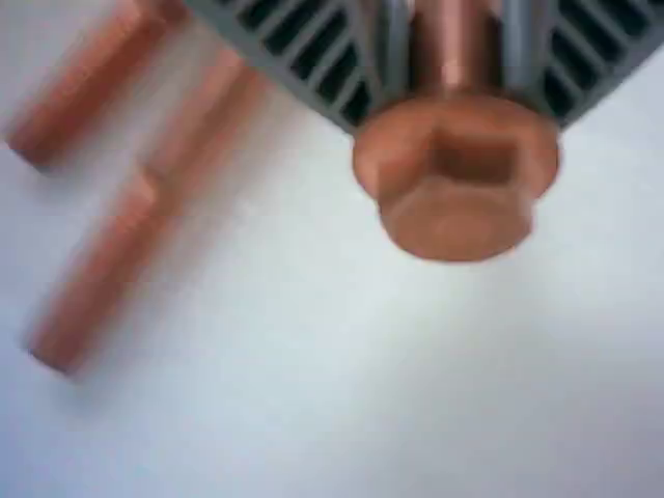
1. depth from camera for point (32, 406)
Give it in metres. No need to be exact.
0.17 m
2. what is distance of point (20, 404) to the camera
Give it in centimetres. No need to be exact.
17 cm
